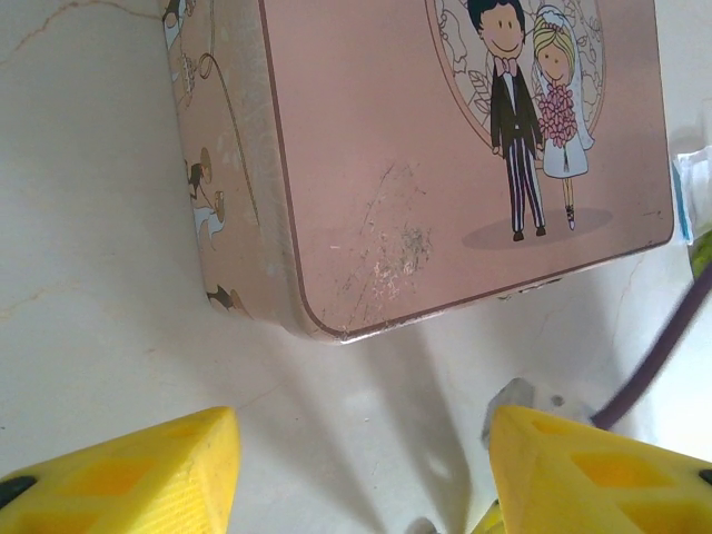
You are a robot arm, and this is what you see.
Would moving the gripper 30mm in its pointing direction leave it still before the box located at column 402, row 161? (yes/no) Yes.
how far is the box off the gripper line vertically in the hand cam Jog 43mm up.
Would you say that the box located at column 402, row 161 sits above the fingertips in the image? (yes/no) Yes.
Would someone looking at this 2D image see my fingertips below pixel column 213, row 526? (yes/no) No.
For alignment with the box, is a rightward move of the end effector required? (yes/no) Yes.
